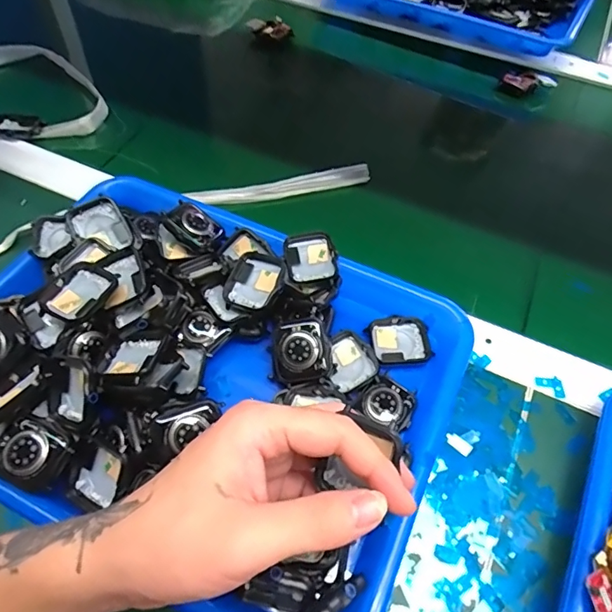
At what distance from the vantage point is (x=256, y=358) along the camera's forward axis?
36.6cm

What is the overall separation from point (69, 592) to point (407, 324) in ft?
0.862

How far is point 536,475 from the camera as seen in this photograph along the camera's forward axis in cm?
31.6

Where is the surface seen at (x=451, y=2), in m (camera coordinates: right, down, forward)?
(0.178, -0.370, 0.584)

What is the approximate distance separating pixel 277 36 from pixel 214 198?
11.10 inches

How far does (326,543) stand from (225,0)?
0.833 metres

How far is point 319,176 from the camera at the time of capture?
45.6 centimetres

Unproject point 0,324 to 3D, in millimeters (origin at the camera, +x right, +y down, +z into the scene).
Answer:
(-199, 12, 312)

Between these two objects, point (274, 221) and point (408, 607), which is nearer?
point (408, 607)

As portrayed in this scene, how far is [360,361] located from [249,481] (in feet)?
0.541

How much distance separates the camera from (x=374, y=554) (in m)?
0.266

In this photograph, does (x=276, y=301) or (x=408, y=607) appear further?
(x=276, y=301)

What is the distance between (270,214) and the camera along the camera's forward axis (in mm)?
470

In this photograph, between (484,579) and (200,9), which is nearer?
(484,579)

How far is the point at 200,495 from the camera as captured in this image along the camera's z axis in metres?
0.190

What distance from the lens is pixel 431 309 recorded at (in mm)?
359

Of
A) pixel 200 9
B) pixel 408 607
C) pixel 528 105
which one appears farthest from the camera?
pixel 200 9

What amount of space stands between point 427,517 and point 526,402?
112mm

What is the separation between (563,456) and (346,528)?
20.9cm

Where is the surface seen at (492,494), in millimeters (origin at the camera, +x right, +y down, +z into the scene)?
(120, 121, 307)

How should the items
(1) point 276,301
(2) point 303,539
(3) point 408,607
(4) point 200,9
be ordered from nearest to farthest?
(2) point 303,539 < (3) point 408,607 < (1) point 276,301 < (4) point 200,9

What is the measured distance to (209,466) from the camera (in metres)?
0.195

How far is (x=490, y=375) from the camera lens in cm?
35.2
